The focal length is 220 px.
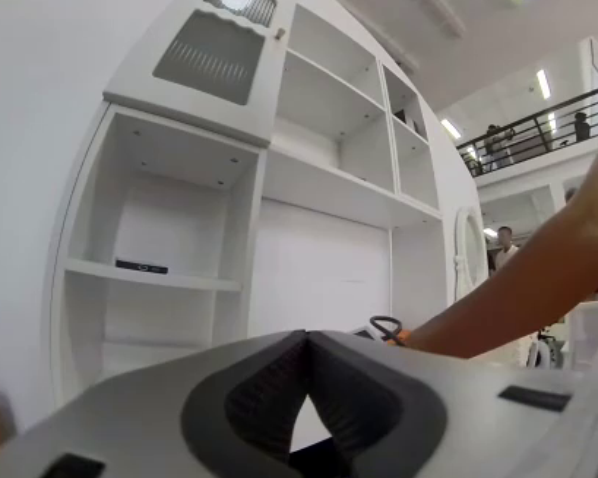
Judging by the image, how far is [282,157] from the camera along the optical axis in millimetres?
396

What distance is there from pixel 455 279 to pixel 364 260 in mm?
872

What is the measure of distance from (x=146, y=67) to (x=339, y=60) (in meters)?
0.741

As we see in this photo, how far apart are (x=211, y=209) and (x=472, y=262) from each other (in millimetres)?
1815

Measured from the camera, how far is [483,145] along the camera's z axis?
3354 mm

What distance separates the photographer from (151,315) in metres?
0.423

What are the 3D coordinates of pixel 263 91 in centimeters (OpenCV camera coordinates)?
(-6.5, -28.1, 36.5)

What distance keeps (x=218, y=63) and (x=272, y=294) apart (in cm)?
54.6

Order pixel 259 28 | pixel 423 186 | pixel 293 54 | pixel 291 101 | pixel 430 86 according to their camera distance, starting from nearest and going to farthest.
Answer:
pixel 259 28
pixel 293 54
pixel 291 101
pixel 423 186
pixel 430 86

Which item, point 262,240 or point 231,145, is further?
point 262,240

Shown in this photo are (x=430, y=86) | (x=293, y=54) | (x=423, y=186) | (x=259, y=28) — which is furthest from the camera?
(x=430, y=86)

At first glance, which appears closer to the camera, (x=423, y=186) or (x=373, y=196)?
(x=373, y=196)

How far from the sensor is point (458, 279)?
1216 mm

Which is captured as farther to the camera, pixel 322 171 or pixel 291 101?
pixel 291 101

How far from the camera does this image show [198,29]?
30.5cm

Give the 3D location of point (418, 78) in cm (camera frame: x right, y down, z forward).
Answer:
(259.0, -336.8, 369.9)

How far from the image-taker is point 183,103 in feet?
0.936

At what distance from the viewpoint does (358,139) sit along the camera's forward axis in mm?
710

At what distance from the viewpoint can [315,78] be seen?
1.689 ft

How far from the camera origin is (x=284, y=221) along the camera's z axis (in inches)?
24.63

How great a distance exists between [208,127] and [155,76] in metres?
0.127

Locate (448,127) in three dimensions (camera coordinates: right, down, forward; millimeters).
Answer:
(3411, -2467, 4137)

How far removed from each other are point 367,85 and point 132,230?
89.5 cm
